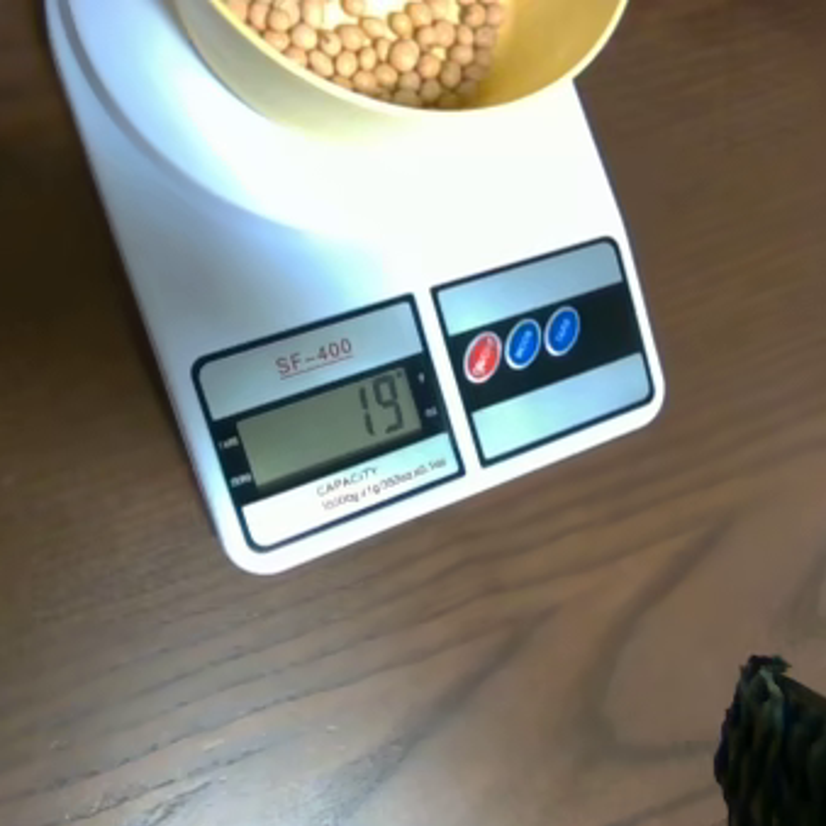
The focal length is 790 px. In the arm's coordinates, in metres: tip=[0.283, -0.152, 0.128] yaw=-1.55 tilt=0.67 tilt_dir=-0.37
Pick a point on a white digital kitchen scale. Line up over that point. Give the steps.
White digital kitchen scale: at (369, 269)
Going straight down, the gripper lands at: (205, 625)
Error right in the image ≈ 0.038 m
Error up in the image ≈ 0.100 m
Image right, in the arm's axes = (cos(yaw), sin(yaw)) = (cos(-1.55), sin(-1.55)) = (0.021, -1.000)
Image up, in the arm's axes = (-sin(yaw), cos(yaw)) = (1.000, 0.021)
Move = error right × image right + error up × image up = 0.038 × (0.021, -1.000) + 0.100 × (1.000, 0.021) = (0.101, -0.036) m
Target = tip + move = (0.283, -0.152) + (0.101, -0.036) = (0.384, -0.188) m
Distance to move = √(0.101² + (-0.036)²) = 0.107 m
Lined up before the move (within 0.02 m)? 0.107 ≥ 0.02, so no
